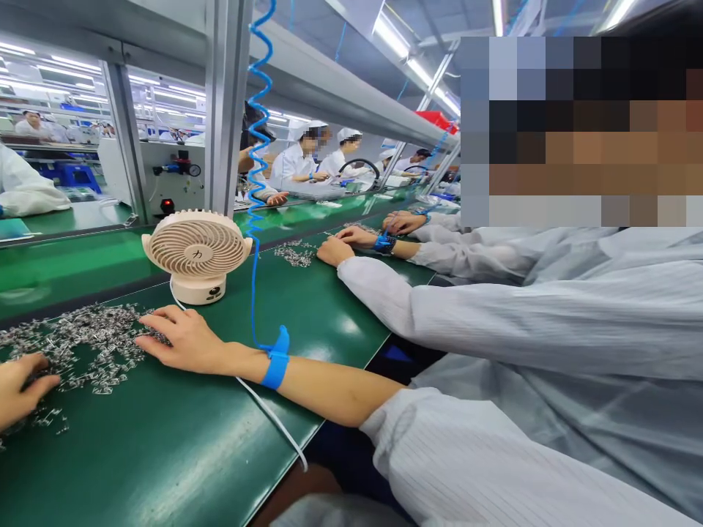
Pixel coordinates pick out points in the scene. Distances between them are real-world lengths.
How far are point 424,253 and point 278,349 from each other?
588mm

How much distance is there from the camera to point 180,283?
0.990 ft

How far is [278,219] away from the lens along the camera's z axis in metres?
1.070

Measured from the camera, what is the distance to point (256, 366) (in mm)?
235

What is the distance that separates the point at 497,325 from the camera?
1.169ft

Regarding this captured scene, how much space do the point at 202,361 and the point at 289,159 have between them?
200.0 centimetres

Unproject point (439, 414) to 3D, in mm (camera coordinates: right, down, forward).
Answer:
(57, 144, 207)

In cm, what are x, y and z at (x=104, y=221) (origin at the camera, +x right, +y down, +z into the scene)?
(-86.4, -21.7, 59.5)

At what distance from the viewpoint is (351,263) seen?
21.12 inches

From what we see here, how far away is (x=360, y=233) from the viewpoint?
0.729m

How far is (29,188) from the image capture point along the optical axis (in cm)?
40.0

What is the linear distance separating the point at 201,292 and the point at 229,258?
0.094m

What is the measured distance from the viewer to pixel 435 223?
1072mm

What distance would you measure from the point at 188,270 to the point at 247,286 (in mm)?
155

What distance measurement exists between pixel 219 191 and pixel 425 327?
0.420 meters

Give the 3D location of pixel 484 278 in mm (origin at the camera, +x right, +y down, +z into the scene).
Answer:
(326, 56, 841)

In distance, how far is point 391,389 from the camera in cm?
27.7
